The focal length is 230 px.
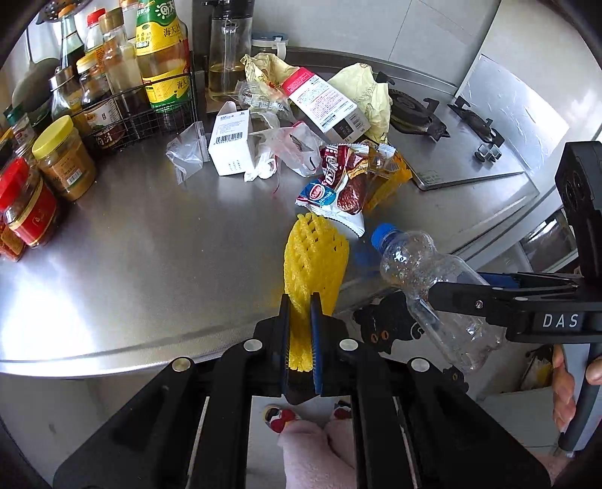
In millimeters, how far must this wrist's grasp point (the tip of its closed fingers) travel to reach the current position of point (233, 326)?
84

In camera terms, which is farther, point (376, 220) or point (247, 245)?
point (376, 220)

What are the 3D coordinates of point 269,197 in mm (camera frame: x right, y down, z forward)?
(-35, -50, 252)

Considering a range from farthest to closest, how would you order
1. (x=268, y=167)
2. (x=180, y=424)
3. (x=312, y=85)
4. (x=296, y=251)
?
(x=312, y=85) → (x=268, y=167) → (x=296, y=251) → (x=180, y=424)

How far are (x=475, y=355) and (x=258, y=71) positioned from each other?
0.40 meters

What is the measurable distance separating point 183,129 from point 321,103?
0.685ft

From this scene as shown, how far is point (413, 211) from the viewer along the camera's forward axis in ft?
0.92

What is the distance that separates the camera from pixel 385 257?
0.610 ft

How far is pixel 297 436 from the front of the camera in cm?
59.2

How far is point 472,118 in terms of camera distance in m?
0.52

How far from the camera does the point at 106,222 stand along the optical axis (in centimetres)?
20.1

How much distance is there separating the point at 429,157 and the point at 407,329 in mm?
939

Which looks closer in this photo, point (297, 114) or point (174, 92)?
point (174, 92)

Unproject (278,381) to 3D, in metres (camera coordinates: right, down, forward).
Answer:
(-0.007, 0.046, 0.067)

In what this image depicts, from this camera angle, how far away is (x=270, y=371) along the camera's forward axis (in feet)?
0.23

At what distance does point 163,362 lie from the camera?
153 millimetres

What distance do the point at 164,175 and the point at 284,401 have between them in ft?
2.99

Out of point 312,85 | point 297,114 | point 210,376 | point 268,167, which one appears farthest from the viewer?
point 297,114

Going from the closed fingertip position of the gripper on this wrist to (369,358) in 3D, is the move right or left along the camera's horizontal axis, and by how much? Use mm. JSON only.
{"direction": "right", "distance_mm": 23}

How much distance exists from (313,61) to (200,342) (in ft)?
2.19

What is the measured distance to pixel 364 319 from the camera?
1.01 meters

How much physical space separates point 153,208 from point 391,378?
26.4cm

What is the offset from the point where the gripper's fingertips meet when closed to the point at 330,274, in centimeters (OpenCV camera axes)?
(1.7, -1.7, -0.2)

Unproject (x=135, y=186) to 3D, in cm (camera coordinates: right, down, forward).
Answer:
(-20.8, -7.1, 23.1)

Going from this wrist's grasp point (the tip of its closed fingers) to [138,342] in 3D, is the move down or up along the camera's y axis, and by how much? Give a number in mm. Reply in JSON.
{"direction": "down", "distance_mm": 54}

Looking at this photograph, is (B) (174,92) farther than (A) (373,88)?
No

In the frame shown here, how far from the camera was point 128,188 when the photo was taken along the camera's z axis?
0.23m
